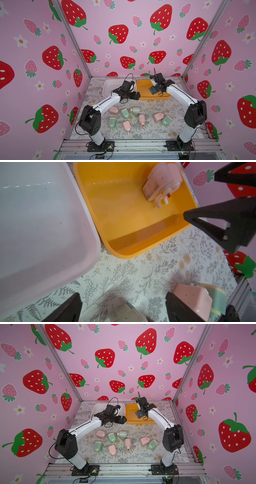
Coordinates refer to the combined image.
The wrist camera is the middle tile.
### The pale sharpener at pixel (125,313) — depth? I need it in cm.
~19.4 centimetres

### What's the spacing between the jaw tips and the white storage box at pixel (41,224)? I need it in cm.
~23.8 centimetres

